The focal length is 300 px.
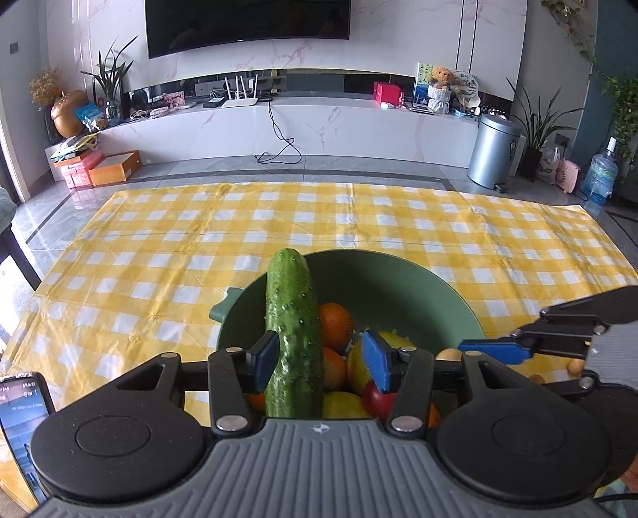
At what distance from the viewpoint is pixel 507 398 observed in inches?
2.41

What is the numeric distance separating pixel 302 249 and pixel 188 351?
0.636ft

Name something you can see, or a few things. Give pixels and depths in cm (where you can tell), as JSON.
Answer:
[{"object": "cucumber", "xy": [293, 334], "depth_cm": 17.6}, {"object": "green bowl", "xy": [419, 290], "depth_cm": 25.5}, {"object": "phone", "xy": [24, 430]}]

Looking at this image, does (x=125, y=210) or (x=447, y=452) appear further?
(x=125, y=210)

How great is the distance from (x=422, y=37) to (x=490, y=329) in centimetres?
179.7

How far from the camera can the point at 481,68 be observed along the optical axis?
138.6cm

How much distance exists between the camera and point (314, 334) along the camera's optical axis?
18.3cm

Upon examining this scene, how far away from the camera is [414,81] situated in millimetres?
1521

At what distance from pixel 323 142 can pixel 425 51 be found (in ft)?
2.890

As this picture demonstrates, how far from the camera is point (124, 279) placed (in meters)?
0.334

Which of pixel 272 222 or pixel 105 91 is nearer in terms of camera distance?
pixel 272 222

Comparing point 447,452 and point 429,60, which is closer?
point 447,452

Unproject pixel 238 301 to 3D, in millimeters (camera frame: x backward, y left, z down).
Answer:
(-217, 62, 27)

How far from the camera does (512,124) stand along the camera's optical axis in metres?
1.284

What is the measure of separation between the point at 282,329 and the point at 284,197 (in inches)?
13.48

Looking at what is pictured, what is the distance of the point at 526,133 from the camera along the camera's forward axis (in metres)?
1.547

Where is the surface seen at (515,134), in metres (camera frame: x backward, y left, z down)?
(-1.235, -1.053, -0.713)

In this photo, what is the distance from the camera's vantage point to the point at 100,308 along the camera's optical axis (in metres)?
0.295
